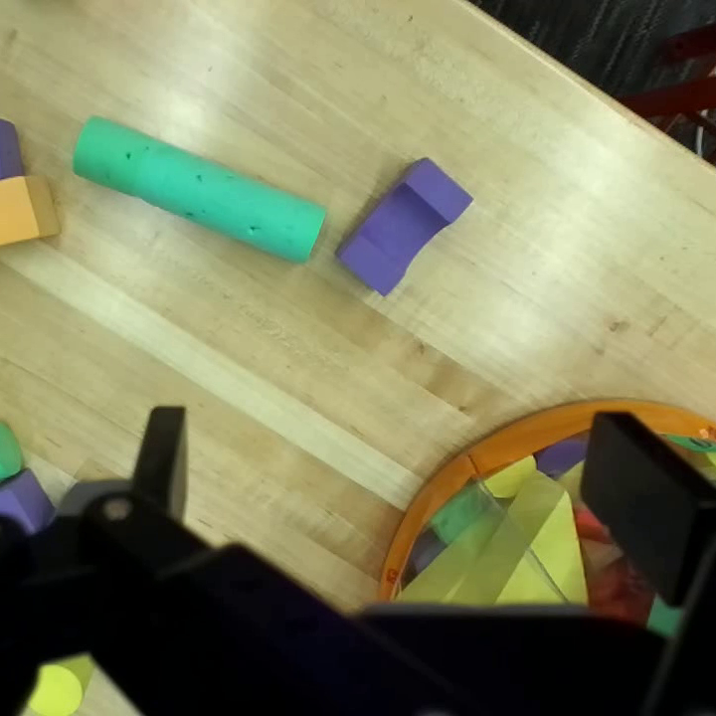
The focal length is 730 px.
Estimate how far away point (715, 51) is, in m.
1.133
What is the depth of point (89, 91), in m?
0.462
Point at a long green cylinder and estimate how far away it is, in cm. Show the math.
Pixel: (122, 160)
Endpoints: (77, 140), (316, 237)
Apparent size = √((316 - 77)² + (237 - 140)²) = 258 px
True size ≈ 15.6 cm
Distance from the camera = focal length × true size / apparent size = 730 × 15.6 / 258 = 44.1 cm
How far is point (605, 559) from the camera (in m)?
0.425
